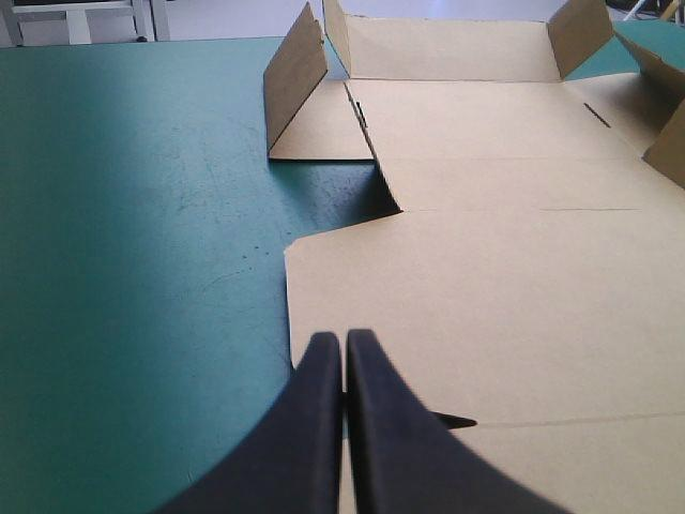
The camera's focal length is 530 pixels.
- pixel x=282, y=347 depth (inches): 13.0
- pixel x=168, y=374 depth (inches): 12.2
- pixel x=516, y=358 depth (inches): 13.2
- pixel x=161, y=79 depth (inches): 24.4
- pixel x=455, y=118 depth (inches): 23.2
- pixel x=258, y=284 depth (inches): 14.7
